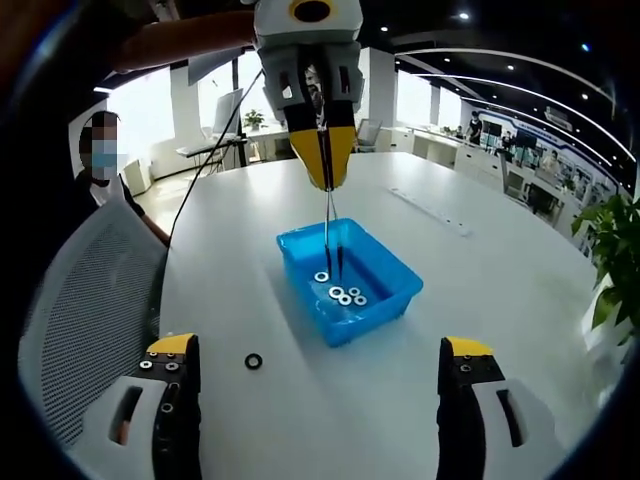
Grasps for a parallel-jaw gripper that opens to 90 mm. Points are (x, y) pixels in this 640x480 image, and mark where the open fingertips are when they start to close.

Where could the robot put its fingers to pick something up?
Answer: [[318, 237], [337, 247]]

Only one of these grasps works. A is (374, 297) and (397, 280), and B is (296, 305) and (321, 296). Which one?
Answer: B

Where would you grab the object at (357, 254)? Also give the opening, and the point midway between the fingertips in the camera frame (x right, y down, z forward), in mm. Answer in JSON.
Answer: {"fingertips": [[285, 295], [310, 271]], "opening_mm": 50, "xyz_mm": [-28, 46, 257]}

